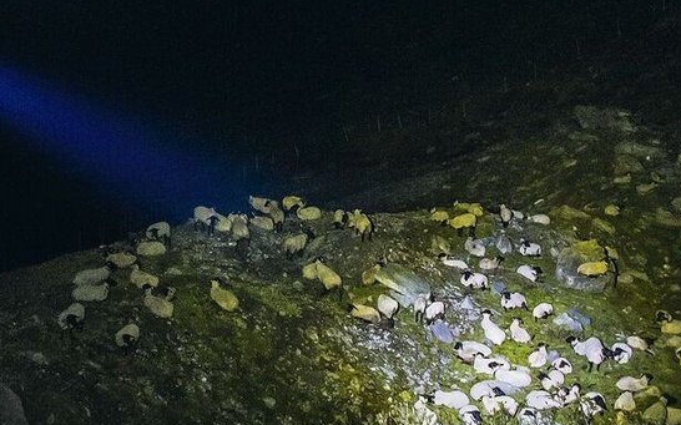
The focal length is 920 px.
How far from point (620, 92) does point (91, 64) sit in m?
17.1

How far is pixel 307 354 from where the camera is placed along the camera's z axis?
8.96m

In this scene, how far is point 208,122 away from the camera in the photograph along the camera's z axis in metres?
22.3

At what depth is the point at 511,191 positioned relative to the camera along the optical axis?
13.8 m

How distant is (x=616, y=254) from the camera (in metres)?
10.9

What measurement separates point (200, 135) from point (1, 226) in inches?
235

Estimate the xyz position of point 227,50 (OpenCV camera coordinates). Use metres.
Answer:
(-3.57, -5.07, 28.78)

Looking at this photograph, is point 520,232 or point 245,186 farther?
point 245,186

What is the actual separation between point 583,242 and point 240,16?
23.8 meters

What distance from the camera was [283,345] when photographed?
8950 millimetres

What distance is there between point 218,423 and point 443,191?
7.39 meters

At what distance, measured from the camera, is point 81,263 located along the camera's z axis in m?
9.84

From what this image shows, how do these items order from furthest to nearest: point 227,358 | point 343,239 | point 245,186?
point 245,186 → point 343,239 → point 227,358

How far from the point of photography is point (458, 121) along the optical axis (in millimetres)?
18895

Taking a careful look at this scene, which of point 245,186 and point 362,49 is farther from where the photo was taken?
point 362,49

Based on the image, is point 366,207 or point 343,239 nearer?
point 343,239

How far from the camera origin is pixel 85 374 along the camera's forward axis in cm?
791

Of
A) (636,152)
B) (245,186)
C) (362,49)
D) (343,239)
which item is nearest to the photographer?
(343,239)

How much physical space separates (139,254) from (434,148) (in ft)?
29.3

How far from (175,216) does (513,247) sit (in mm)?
7590

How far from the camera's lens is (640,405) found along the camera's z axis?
861 cm

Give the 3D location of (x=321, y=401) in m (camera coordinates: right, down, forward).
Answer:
(-0.19, 1.75, 8.51)

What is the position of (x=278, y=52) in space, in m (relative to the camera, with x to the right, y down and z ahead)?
(-1.88, -4.73, 27.50)
